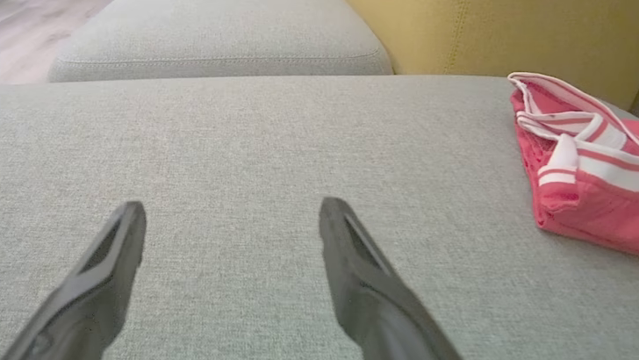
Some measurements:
What's the distance from my viewpoint to the point at 631,275 (metres)?
0.253 m

What depth would a depth sensor at the camera report for the point at 467,206 (metres)?
0.281 m

Give me the depth of the point at 503,289. [metres]
0.232 m

depth from camera for the point at 362,124
[metres]
0.360 m

What distance separates the point at 320,147 from the camera (metres)?
0.318 m

Work out how far the point at 268,187 is from the camera's viewpoint. [metres]
0.272 m

The point at 311,176 — depth (metres)?
0.287 m

